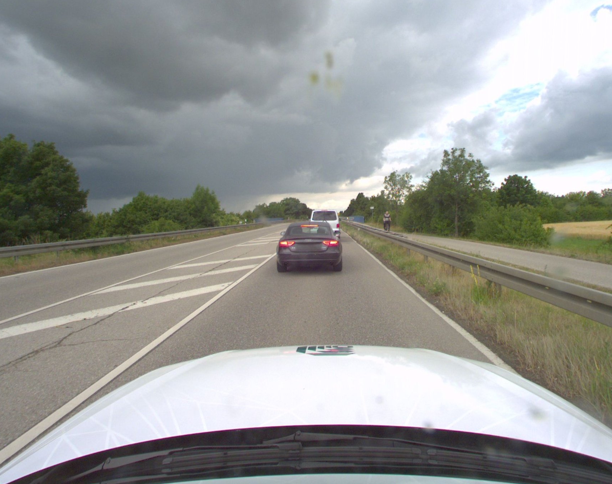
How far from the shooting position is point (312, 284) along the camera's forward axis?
7.88 metres

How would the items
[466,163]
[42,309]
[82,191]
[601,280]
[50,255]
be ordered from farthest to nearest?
[82,191], [466,163], [50,255], [601,280], [42,309]

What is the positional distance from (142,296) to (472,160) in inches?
853

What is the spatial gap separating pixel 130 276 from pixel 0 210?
67.5ft

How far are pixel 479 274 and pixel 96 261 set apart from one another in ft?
42.7

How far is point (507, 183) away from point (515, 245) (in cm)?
5514

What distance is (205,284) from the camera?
8.21m

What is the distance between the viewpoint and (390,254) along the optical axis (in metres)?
11.7

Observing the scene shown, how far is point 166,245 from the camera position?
66.1 feet

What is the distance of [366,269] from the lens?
32.6 ft

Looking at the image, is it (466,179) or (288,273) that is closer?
(288,273)

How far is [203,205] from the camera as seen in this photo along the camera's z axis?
38.1 metres

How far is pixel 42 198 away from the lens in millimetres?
24812

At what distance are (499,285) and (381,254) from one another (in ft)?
24.0

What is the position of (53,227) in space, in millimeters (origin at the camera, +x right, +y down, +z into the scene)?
(-18954, -1132, 27098)

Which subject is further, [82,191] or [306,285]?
[82,191]

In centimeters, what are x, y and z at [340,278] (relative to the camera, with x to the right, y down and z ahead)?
(85, 86, 847)

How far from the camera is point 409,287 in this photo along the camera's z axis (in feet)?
24.0

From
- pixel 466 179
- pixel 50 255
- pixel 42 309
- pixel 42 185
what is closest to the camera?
pixel 42 309

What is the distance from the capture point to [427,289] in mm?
6881

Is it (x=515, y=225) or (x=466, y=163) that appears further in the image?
(x=466, y=163)

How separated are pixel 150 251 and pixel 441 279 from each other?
14.2 m

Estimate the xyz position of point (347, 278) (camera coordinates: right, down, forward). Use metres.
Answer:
(1.05, 0.88, 8.59)
